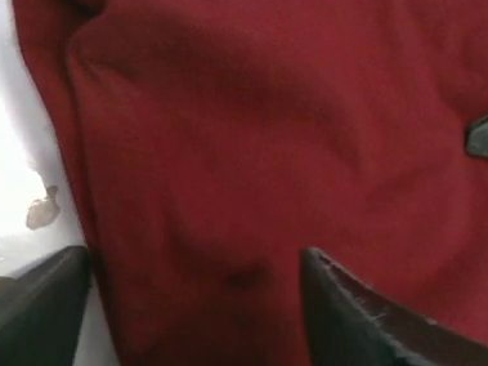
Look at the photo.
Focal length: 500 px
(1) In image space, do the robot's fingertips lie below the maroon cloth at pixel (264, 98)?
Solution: Yes
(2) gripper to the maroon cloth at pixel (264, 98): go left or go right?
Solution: Right
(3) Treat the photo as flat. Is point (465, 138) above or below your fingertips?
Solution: Above
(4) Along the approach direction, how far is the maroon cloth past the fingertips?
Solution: 4.5 centimeters
